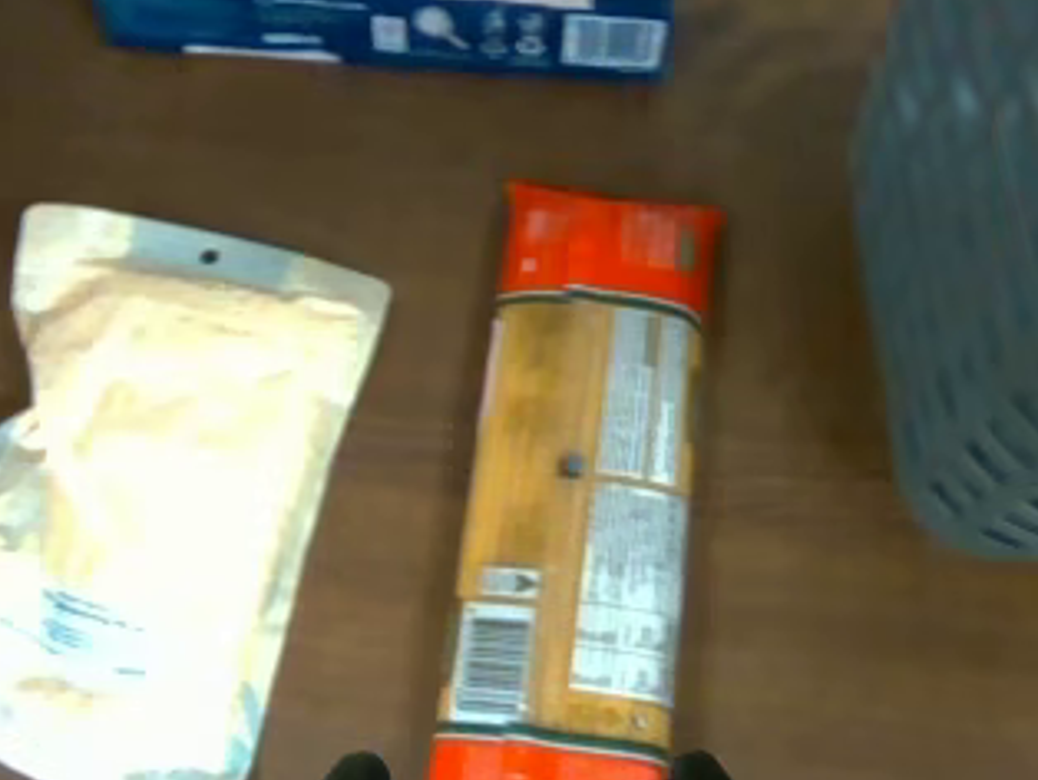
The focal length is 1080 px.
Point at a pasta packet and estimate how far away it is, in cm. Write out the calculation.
Location: (576, 550)
Edges: (460, 548), (682, 580)
Apparent span = √((682 − 460)² + (580 − 548)²) = 224 px
Actual span ≈ 8.6 cm
Depth = focal length × actual span ÷ apparent span = 1080 × 8.6 ÷ 224 = 41.5 cm
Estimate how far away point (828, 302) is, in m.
0.49
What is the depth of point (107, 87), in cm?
51.0
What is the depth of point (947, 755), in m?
0.42
